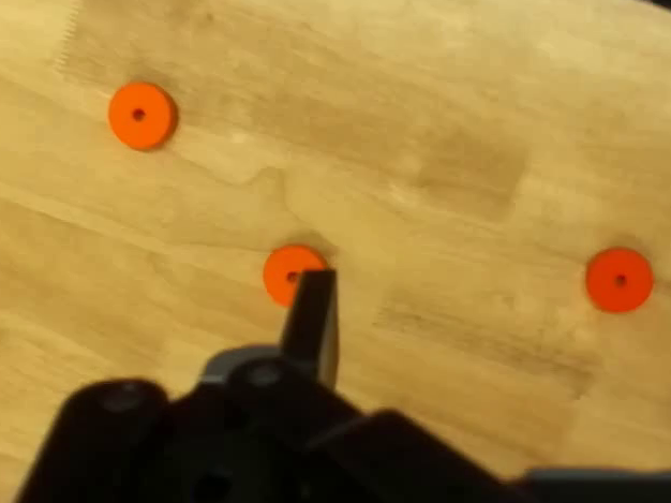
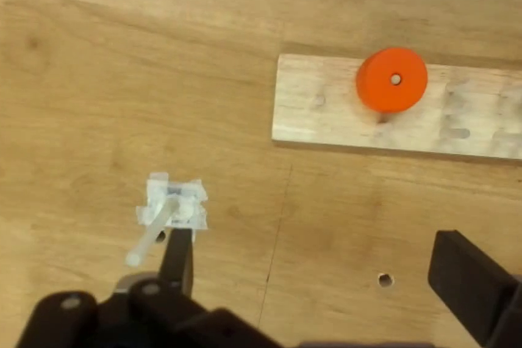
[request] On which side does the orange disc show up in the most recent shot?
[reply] right
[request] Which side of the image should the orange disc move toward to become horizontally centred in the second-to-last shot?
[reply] right
